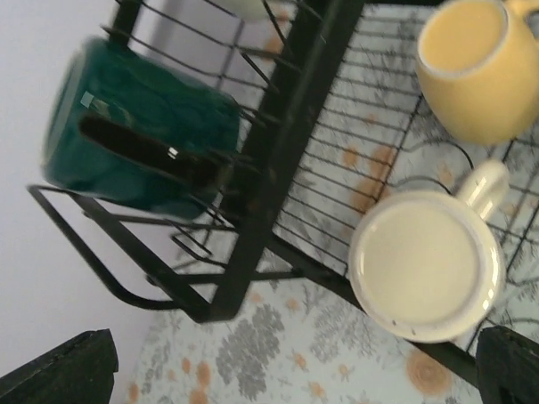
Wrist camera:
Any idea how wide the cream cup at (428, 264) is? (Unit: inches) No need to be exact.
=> 4 inches
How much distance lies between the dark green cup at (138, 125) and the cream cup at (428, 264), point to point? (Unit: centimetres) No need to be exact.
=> 19 centimetres
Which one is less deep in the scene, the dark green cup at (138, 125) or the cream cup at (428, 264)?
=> the dark green cup
